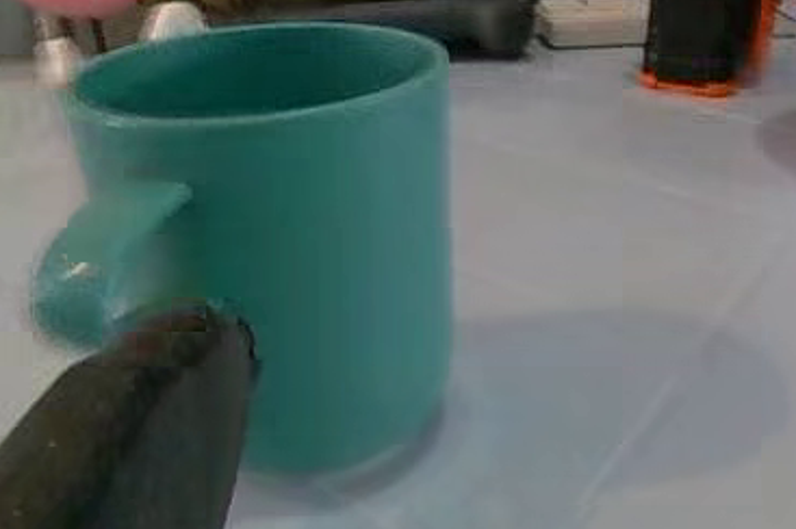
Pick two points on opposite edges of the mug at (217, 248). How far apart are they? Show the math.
Physical size ≈ 8.7 cm
Endpoints: (48, 248), (450, 248)
Apparent size = 450 − 48 = 402 px
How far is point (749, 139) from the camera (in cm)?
42.7
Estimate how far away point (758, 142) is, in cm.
42.7
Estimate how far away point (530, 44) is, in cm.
59.7
